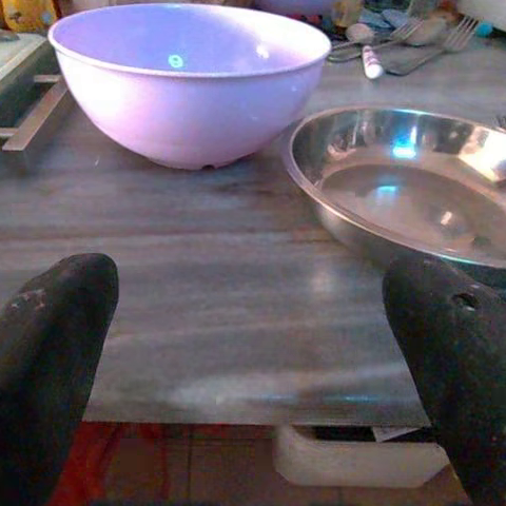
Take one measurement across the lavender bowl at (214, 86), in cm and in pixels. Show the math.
Real size ~ 11.7 cm
Edge pixels: (67, 83), (313, 89)
Size in the image = sqrt((313 - 67)**2 + (89 - 83)**2) = 246 px
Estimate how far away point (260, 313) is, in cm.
15.9
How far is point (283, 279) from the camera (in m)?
0.17
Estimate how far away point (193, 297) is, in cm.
16.3
